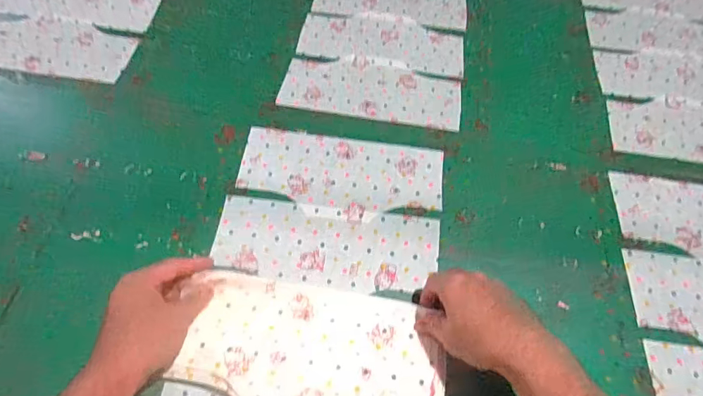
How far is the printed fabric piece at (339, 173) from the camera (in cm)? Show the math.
Edges: (241, 160), (442, 186)
Actual size ≈ 28.1 cm
Size in the image = √((442 − 241)² + (186 − 160)²) = 203 px
Focal length ≈ 450 px
Distance from the camera = focal length × actual size ÷ size in the image = 450 × 28.1 ÷ 203 = 62.3 cm
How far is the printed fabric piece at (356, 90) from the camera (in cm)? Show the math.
Edges: (283, 79), (460, 106)
Actual size ≈ 28.7 cm
Size in the image = √((460 − 283)² + (106 − 79)²) = 179 px
Distance from the camera = focal length × actual size ÷ size in the image = 450 × 28.7 ÷ 179 = 72.2 cm
